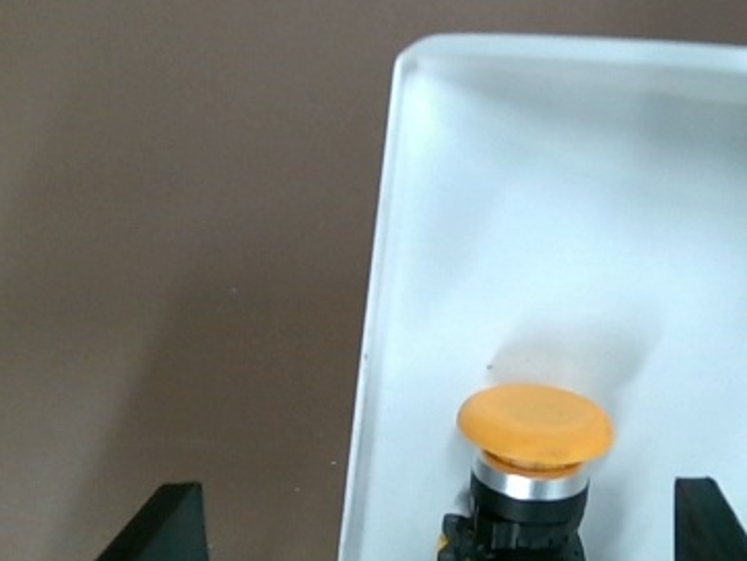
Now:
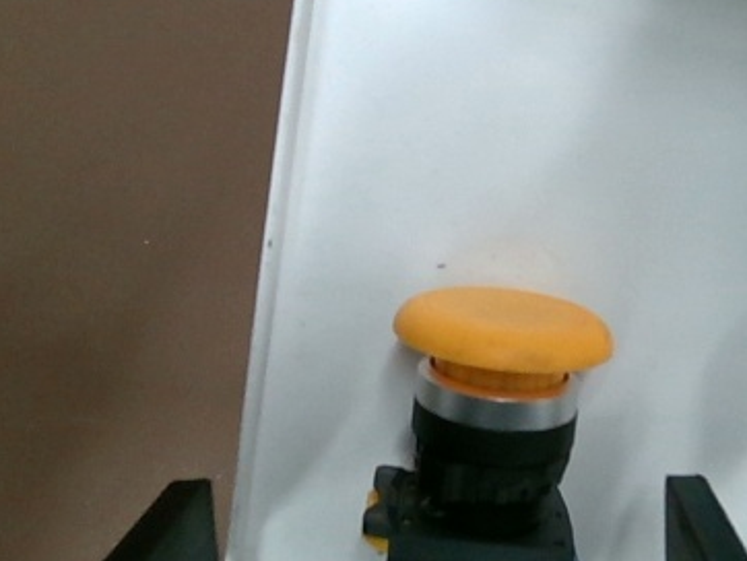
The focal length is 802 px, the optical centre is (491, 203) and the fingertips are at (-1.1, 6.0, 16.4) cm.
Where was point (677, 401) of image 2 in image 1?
[669, 464]
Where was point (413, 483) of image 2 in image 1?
[471, 530]
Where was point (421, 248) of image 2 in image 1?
[476, 353]
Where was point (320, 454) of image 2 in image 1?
[404, 506]
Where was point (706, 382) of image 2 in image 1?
[694, 452]
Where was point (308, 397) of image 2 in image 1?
[395, 463]
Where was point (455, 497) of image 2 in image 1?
[501, 545]
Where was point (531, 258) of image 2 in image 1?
[556, 361]
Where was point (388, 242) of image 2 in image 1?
[452, 350]
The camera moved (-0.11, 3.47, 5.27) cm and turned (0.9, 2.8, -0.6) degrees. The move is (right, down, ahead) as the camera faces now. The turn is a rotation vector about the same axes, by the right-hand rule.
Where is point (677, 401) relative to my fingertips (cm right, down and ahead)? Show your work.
Match in image 1: (669, 464)
Lens distortion: small
Corrected for the turn = (669, 464) rotated by (-0.9, -2.8, 0.6) degrees = (626, 477)
Parallax in y = 477 − 401 = 76 px
Pixels from centre = 477 − 203 = 274 px
Depth = (focal length × move down − pixels from centre × move ahead) / parallax = (802 × 3.47 − 274 × 5.27) / 76 = (2782.94 − 1443.98) / 76 = 1338.96 / 76 = 17.6 cm
Right of the camera = (x − centre x) × depth / focal length = (677 − 491) × 17.6 / 802 = 4.1 cm
Down from the camera = (y − centre y) × depth / focal length = (401 − 203) × 17.6 / 802 = 4.3 cm
From the fingertips = (right, down, depth) − fingertips = (4.1, 4.3, 17.6) − (-1.1, 6.0, 16.4) = (5.2, -1.7, 1.2) cm
Between the fingers? no
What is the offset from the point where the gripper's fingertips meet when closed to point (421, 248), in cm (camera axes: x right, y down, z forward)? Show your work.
Match in image 1: (476, 353)
Lens distortion: small
Corrected for the turn = (476, 353) rotated by (-0.9, -2.8, 0.6) degrees = (435, 366)
Parallax in y = 366 − 248 = 118 px
Pixels from centre = 366 − 203 = 163 px
Depth = (focal length × move down − pixels from centre × move ahead) / parallax = (802 × 3.47 − 163 × 5.27) / 118 = (2782.94 − 859.01) / 118 = 1923.93 / 118 = 16.3 cm
Right of the camera = (x − centre x) × depth / focal length = (421 − 491) × 16.3 / 802 = -1.4 cm
Down from the camera = (y − centre y) × depth / focal length = (248 − 203) × 16.3 / 802 = 0.9 cm
From the fingertips = (right, down, depth) − fingertips = (-1.4, 0.9, 16.3) − (-1.1, 6.0, 16.4) = (-0.3, -5.1, -0.1) cm
Between the fingers? no
